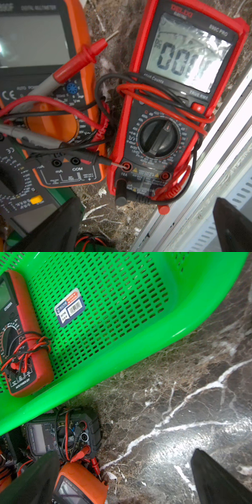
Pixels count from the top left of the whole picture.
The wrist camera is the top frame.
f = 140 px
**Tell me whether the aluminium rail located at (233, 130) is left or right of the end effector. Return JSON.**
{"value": "right"}

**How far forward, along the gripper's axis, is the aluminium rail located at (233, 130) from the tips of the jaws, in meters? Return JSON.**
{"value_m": 0.103}

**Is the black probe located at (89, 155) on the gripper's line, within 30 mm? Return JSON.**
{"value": false}

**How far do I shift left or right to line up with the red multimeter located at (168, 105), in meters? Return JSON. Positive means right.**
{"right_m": 0.017}

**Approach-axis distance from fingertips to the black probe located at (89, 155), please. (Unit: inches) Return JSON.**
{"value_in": 1.6}

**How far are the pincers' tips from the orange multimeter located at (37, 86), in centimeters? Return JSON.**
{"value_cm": 11.5}

